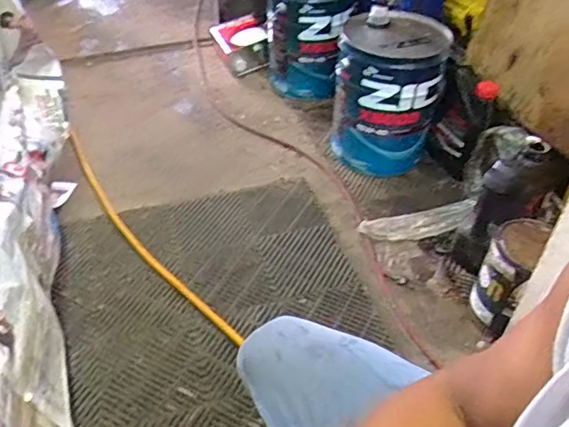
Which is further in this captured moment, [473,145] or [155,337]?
[473,145]

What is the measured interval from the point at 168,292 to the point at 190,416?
0.305 meters

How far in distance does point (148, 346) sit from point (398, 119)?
86.2 cm

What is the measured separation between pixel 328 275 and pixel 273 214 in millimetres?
251

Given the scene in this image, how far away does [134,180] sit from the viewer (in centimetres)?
160.9

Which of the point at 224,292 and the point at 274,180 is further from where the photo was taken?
the point at 274,180

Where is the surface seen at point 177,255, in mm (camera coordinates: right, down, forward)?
(-264, 104, 1312)

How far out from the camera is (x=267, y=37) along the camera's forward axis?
75.26 inches

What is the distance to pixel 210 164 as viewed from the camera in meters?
1.607

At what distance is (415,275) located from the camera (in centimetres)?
130.8

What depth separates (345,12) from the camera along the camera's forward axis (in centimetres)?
166.9

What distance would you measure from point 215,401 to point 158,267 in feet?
1.260

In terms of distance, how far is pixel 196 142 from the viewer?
5.467 ft

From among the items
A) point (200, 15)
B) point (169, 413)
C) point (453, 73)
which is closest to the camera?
point (169, 413)

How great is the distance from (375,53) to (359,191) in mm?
384

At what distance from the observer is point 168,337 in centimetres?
114.8

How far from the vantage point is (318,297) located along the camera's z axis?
1250 millimetres

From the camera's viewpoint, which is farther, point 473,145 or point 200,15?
point 200,15

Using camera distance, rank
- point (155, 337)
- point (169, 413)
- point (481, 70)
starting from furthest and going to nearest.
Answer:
point (481, 70) > point (155, 337) > point (169, 413)

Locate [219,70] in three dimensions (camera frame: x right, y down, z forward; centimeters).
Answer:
(-25.2, -55.7, 206.0)

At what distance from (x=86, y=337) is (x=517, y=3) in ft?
4.312

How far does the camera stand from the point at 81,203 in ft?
4.993

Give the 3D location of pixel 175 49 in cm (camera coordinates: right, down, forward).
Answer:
(-46.4, -69.5, 224.3)
